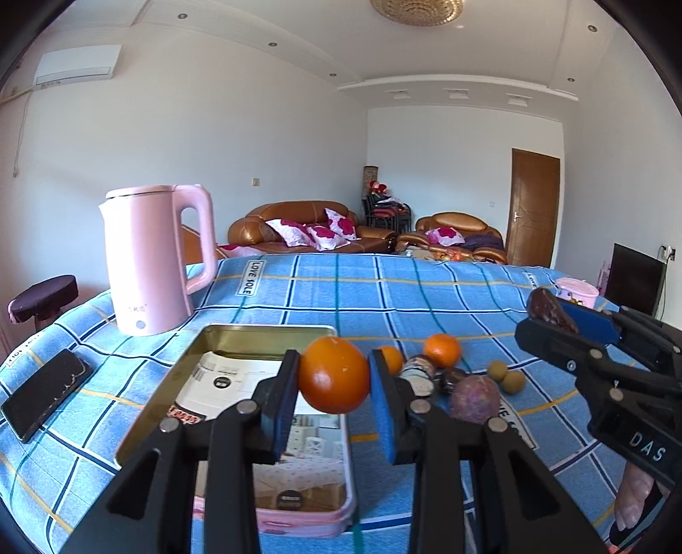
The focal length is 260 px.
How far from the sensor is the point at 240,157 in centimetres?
235.9

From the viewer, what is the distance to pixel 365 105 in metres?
3.87

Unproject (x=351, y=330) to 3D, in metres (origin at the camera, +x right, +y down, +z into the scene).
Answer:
(0.024, 0.054, 0.357)

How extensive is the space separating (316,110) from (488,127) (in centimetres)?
277.1

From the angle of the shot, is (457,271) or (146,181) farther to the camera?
(146,181)

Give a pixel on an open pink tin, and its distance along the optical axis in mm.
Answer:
(239,336), 280 mm

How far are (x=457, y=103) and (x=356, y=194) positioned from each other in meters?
2.46

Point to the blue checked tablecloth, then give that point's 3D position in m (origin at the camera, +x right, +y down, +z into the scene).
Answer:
(426, 298), at (0.162, 0.013, 0.434)

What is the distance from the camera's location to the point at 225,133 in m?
2.12

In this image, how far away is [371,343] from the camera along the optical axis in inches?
12.84

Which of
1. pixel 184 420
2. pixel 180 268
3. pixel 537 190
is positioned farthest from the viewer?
pixel 537 190

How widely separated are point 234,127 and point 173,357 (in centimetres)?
274.4

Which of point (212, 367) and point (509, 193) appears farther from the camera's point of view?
point (509, 193)

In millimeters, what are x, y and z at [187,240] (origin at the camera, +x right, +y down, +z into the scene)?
(-684, -237, 1072)

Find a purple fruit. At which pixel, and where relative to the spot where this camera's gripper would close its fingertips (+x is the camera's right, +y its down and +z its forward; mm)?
(475,398), offset (115, 51, 44)

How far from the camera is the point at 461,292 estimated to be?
0.46 meters

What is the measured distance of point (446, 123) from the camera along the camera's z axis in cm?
340.8

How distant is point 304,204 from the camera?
3.02 metres

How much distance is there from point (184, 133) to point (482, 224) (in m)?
3.91

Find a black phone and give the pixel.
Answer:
[47,394]

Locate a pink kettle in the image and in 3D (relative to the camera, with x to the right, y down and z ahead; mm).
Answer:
(158, 260), at (-249, -45, 309)

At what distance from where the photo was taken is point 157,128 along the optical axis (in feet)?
5.03
